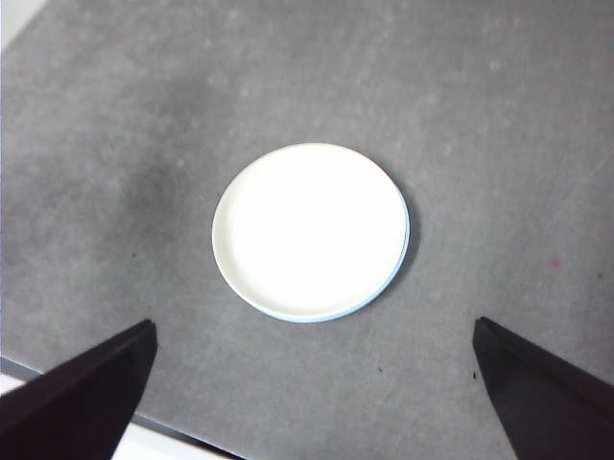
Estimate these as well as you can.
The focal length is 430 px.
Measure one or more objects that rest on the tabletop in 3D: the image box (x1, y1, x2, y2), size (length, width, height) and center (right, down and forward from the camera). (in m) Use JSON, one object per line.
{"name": "white plate", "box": [212, 144, 410, 322], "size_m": [0.208, 0.200, 0.023], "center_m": [0.001, -0.001, 0.470]}

